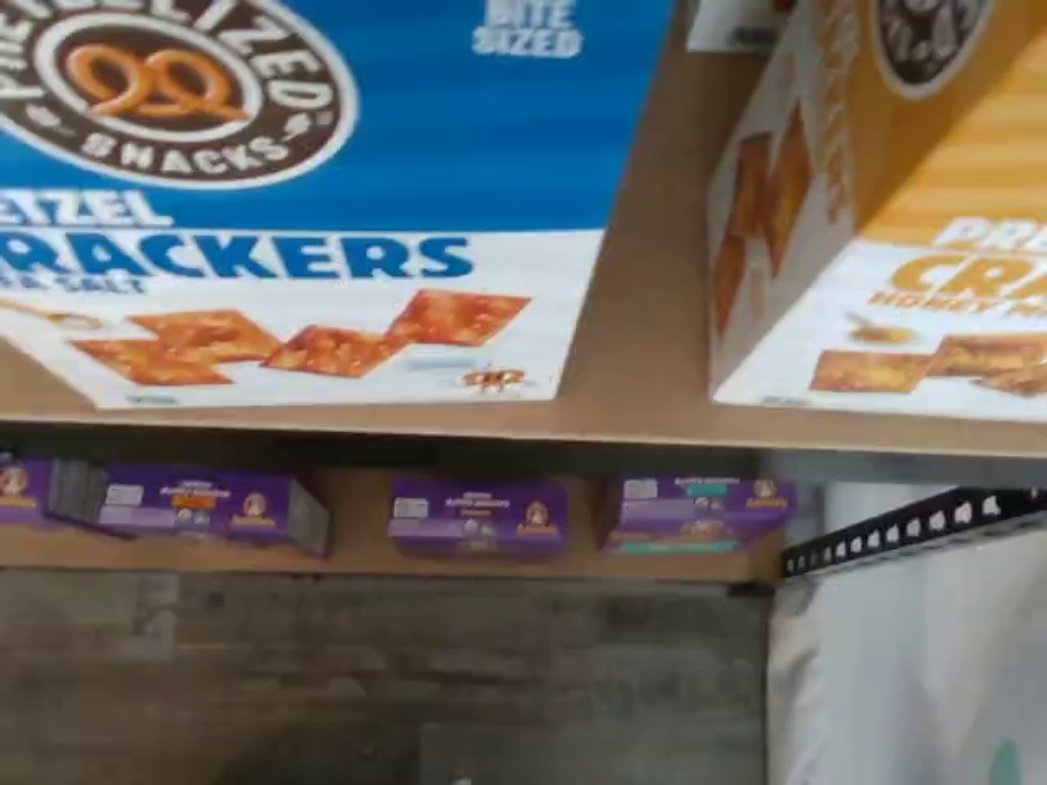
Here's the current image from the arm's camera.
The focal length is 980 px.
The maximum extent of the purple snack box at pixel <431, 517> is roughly 0.135 meters.
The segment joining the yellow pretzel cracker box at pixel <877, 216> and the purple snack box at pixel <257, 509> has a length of 0.649 meters.
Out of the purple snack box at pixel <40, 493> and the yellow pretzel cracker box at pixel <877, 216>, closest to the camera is the yellow pretzel cracker box.
